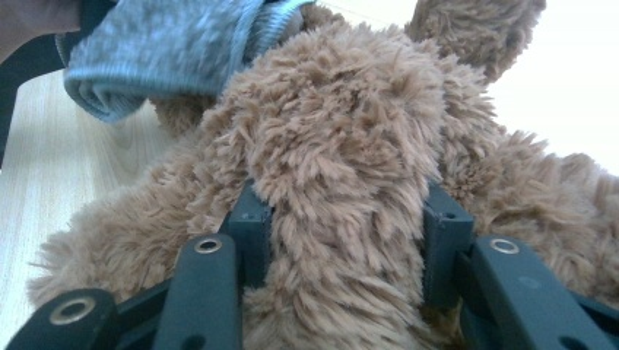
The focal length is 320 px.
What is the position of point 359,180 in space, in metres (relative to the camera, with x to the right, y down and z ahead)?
(0.012, 0.001, 0.077)

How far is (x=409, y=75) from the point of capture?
0.085 metres

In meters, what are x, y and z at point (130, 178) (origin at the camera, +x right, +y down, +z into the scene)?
(-0.136, 0.003, 0.240)

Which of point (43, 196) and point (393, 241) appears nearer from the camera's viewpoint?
point (393, 241)

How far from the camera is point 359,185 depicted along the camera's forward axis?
7.7 centimetres

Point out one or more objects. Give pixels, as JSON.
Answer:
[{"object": "grey garment", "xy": [161, 51]}]

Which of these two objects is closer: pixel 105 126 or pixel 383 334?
pixel 383 334

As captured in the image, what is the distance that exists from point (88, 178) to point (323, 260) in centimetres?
24.9

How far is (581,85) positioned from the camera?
10.30 inches

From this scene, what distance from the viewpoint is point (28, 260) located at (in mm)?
194

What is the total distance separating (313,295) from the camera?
70 millimetres

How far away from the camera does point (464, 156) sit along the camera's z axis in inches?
3.71

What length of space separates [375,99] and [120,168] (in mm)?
238

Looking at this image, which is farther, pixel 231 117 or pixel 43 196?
pixel 43 196

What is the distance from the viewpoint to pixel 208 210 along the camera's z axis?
9.3 centimetres

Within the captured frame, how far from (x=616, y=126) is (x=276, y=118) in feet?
0.865

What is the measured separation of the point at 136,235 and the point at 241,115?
0.047 meters

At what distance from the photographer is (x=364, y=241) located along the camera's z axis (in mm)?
72
